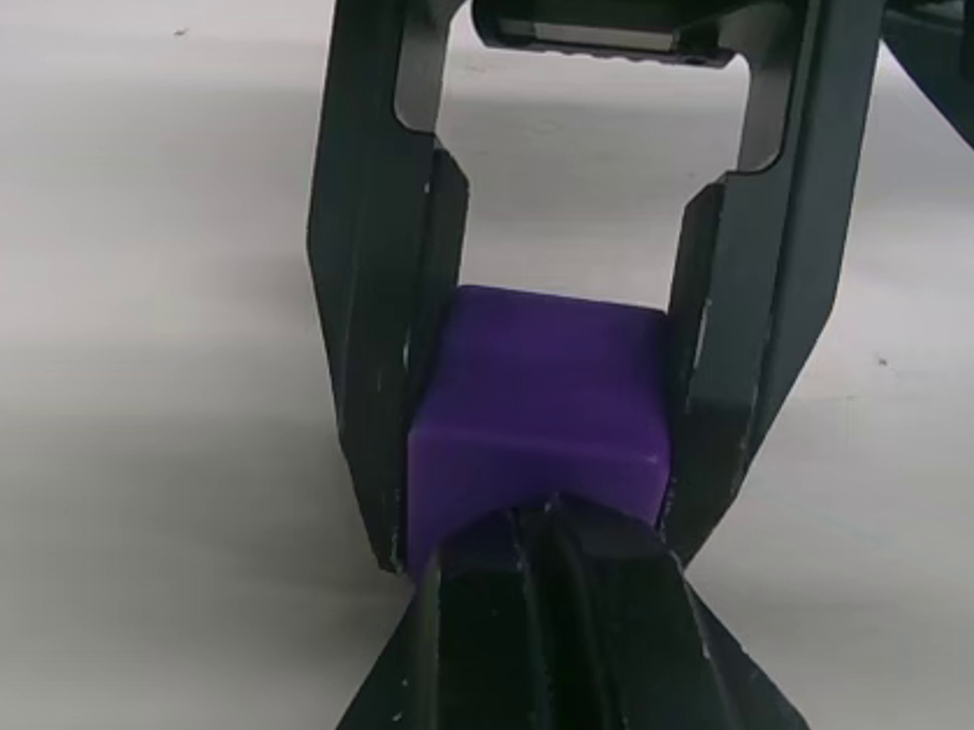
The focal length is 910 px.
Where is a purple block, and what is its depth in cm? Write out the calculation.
Pixel: (541, 404)
Edges: (411, 431), (666, 431)
Apparent size = 666 - 411 = 255 px
True size ≈ 2.7 cm
Distance = focal length × true size / apparent size = 910 × 2.7 / 255 = 9.6 cm
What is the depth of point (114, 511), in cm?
12.2
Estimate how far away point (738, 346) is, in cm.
9.3
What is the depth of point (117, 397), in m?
0.138
